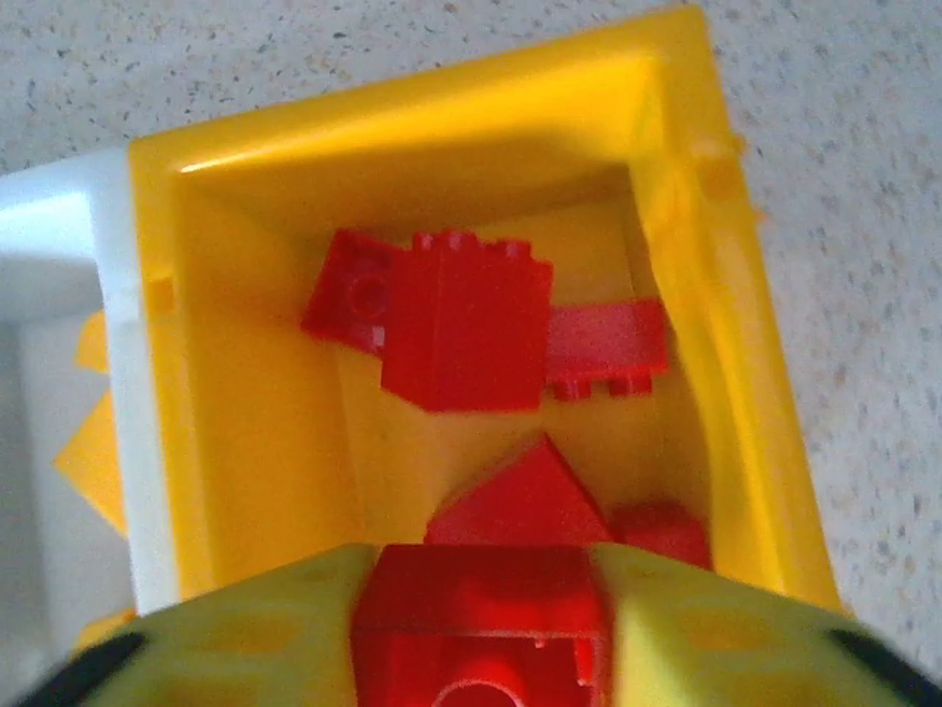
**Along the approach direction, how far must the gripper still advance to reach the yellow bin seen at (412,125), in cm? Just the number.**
5.7

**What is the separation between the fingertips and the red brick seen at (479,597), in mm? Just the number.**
15

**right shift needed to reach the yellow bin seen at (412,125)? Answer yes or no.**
no

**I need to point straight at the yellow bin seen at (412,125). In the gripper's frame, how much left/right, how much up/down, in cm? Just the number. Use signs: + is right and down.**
[-1.4, -6.3]

